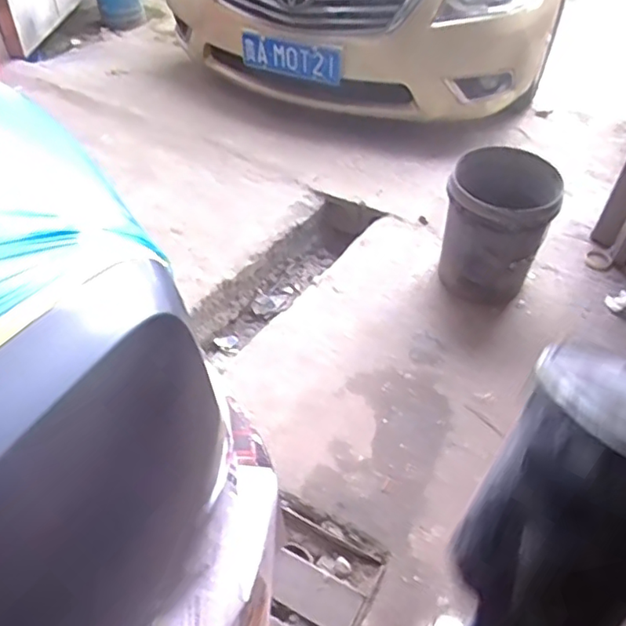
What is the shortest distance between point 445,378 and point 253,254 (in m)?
0.81

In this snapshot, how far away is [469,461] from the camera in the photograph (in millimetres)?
1430

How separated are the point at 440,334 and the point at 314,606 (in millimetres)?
842

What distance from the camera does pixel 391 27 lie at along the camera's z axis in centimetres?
215.8

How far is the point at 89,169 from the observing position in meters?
0.60

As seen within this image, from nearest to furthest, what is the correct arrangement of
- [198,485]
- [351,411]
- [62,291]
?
[62,291], [198,485], [351,411]

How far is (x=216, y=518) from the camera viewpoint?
625 mm

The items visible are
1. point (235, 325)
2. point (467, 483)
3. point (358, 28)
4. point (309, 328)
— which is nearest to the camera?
point (467, 483)

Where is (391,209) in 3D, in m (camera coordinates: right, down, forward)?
(0.290, -0.382, 2.152)

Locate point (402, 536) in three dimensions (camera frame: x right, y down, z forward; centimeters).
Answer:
(20.2, 50.7, 132.9)

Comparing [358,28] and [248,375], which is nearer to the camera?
[248,375]

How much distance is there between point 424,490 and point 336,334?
0.55 meters

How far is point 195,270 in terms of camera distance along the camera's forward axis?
1.96 metres

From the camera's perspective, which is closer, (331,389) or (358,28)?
(331,389)

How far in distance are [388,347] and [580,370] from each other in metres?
1.46

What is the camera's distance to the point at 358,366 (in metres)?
1.68

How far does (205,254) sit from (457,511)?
1176 mm

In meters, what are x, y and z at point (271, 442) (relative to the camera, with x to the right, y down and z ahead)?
(-0.106, 0.333, 1.501)

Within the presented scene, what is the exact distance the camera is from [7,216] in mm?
452

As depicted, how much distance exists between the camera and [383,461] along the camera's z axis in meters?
1.45

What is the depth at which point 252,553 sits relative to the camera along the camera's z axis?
672 millimetres

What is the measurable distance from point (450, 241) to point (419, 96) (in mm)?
1134
